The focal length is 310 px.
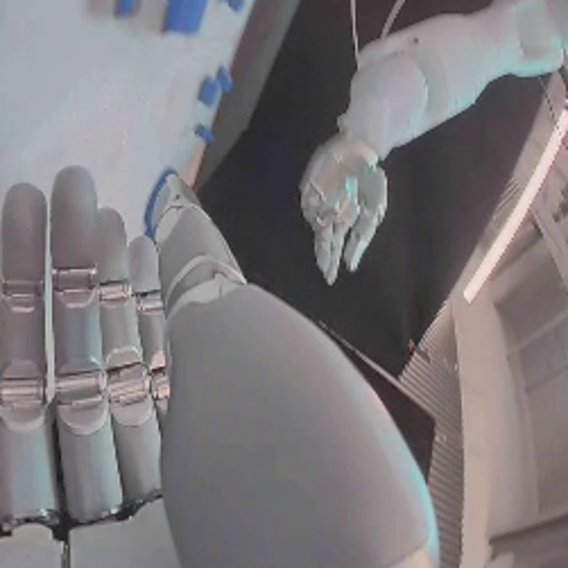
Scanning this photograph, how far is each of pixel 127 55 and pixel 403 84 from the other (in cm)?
33.8

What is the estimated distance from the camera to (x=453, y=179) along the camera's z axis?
981mm

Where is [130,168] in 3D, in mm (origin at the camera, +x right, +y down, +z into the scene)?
(-116, -74, 210)

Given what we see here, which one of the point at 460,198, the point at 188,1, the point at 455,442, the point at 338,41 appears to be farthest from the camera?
the point at 455,442

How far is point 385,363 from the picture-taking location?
125.8cm

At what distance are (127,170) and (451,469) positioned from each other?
2008 mm

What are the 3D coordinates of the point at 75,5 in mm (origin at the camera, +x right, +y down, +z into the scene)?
(-77, -92, 84)

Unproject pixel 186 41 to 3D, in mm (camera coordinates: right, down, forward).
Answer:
(-66, -146, 194)

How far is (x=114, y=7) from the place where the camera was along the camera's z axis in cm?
10.5

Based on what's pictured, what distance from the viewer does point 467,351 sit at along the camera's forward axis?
6.732 ft

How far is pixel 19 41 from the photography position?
0.218ft

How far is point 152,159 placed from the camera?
0.249m

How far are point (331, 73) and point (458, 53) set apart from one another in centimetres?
41.0

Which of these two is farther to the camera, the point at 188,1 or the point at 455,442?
the point at 455,442

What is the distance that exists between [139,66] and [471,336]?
2.594 m

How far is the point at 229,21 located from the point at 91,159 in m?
0.189

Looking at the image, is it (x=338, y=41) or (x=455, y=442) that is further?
(x=455, y=442)

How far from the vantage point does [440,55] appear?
0.348m

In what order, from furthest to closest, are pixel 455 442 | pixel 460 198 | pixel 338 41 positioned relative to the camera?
pixel 455 442, pixel 460 198, pixel 338 41

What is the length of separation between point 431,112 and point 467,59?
86 millimetres

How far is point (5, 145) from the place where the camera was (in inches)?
3.19

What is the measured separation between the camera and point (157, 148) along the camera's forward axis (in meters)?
0.248

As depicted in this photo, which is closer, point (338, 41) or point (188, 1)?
point (188, 1)
